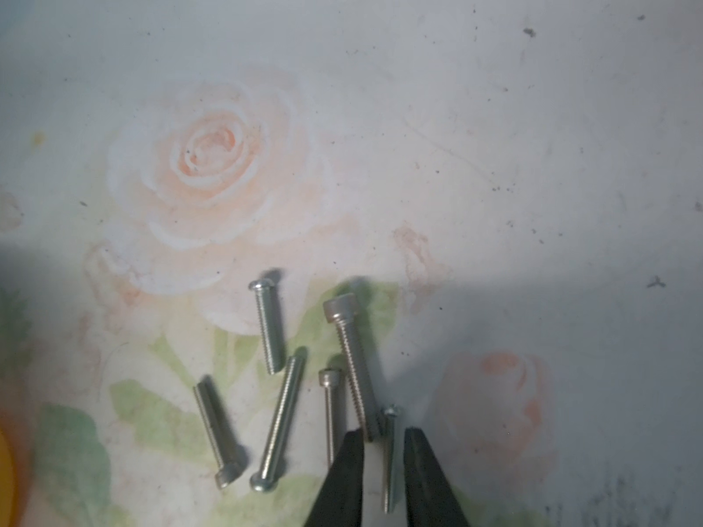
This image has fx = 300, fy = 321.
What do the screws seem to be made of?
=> Silvery metal
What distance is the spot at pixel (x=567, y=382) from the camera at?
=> 9.7cm
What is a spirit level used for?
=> It is used to check whether a surface is level or upright.
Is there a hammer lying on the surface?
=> No, there is no hammer in view.
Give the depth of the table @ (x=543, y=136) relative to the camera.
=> 11.4cm
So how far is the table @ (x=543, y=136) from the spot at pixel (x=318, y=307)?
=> 11.0cm
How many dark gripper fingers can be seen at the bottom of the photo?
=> Two
